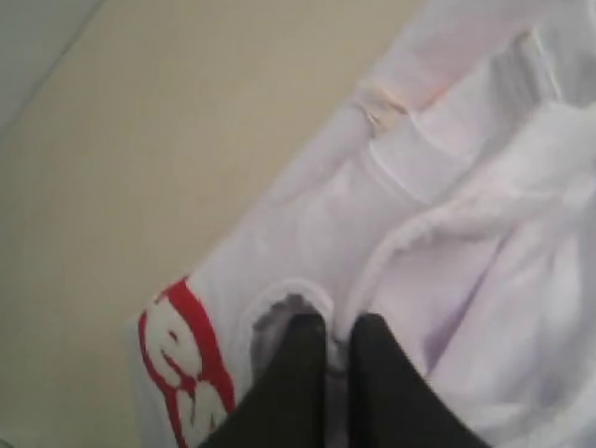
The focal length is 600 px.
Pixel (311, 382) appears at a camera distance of 9.0cm.
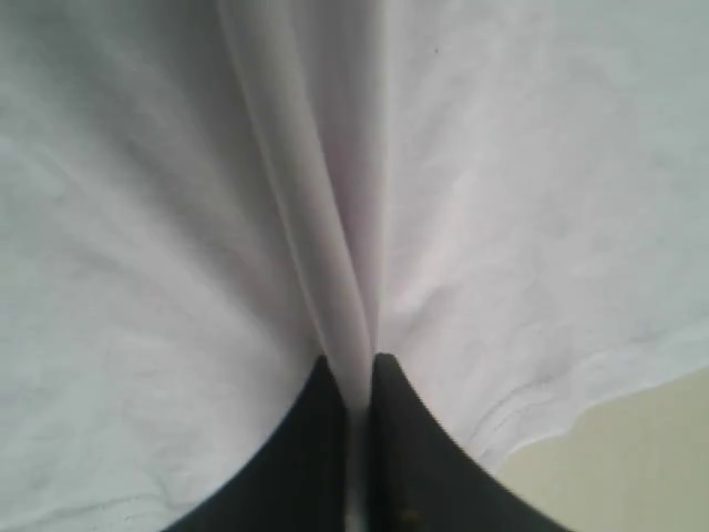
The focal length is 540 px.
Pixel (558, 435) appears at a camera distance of 19.0cm.
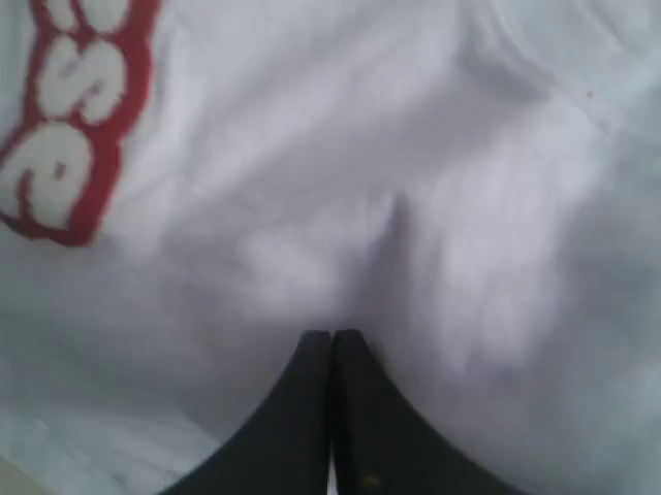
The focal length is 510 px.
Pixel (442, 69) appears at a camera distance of 14.0cm.
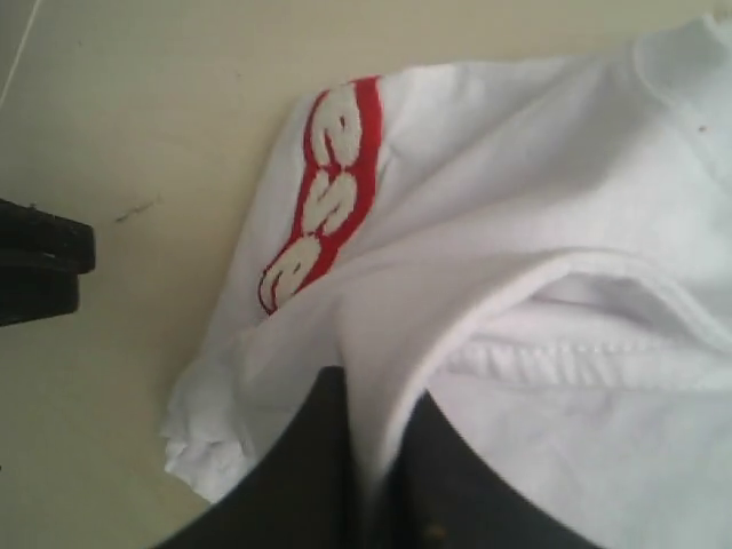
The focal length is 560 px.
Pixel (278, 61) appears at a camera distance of 39.1cm.
